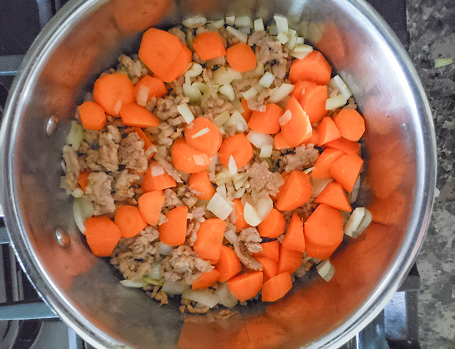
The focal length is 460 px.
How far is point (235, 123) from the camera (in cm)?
33.8
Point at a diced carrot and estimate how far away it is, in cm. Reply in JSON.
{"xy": [323, 232], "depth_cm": 33.0}
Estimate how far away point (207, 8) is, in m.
0.321
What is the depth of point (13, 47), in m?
0.327
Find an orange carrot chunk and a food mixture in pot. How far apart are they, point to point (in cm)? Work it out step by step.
Orange carrot chunk: pixel (296, 125), depth ≈ 32.6 cm
Food mixture in pot: pixel (218, 164), depth ≈ 34.2 cm
Gap across the image ≈ 6.2 cm
Depth gap = 34.2 - 32.6 = 1.6 cm
Total distance = √(gap across the image² + depth gap²) = √(6.2² + 1.6²) = 6.4 cm
